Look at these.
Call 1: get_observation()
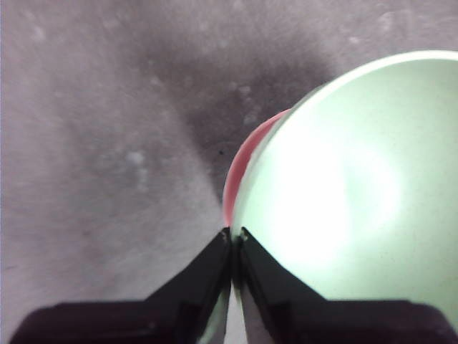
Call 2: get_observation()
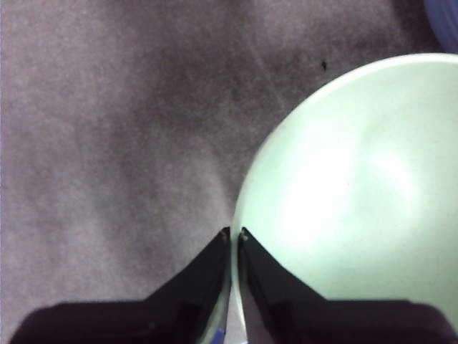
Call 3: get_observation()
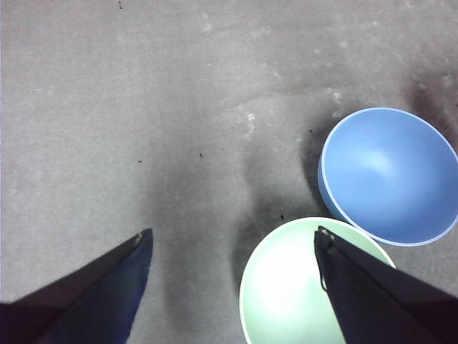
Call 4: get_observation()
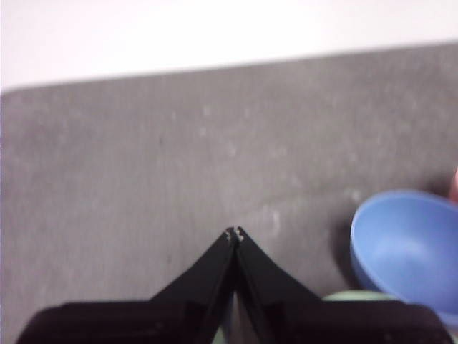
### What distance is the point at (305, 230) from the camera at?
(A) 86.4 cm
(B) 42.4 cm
(B) 42.4 cm

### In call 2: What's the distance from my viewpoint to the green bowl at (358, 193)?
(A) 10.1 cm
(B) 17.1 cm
(B) 17.1 cm

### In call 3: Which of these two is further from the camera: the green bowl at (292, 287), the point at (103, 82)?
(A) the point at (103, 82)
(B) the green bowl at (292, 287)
(A) the point at (103, 82)

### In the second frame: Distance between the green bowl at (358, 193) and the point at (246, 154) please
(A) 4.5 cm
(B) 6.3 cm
(B) 6.3 cm

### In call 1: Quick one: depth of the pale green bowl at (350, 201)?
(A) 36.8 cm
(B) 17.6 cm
(B) 17.6 cm

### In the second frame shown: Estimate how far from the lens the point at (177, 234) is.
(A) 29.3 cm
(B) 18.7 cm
(B) 18.7 cm

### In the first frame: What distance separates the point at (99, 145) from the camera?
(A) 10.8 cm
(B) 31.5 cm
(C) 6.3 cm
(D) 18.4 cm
(B) 31.5 cm

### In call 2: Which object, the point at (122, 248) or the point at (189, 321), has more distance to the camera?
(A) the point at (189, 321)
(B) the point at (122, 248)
(B) the point at (122, 248)

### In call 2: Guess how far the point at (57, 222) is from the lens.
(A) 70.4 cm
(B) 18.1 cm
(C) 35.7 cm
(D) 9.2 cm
(B) 18.1 cm

